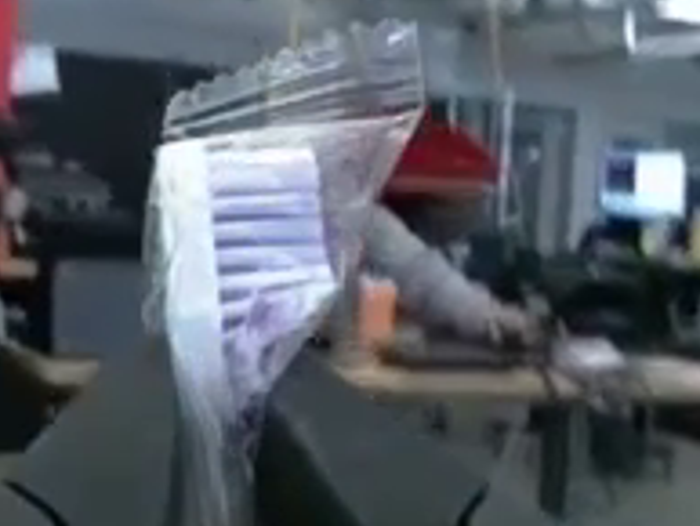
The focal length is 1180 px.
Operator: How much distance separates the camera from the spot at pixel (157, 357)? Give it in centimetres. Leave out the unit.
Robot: 9.9
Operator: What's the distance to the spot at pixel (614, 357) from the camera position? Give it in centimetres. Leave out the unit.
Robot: 304.7
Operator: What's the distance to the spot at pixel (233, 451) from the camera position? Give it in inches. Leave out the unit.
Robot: 3.8
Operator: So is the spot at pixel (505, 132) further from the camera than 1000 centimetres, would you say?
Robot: no
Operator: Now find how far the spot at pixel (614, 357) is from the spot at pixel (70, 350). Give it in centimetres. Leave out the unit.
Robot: 145.1
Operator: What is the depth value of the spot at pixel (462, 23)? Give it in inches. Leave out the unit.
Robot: 209.5
